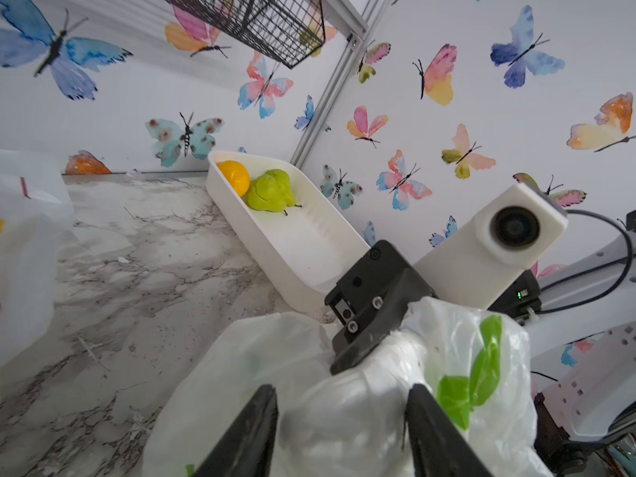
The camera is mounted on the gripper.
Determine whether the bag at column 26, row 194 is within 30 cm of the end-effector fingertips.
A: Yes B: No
B
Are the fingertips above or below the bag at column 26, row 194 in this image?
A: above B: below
B
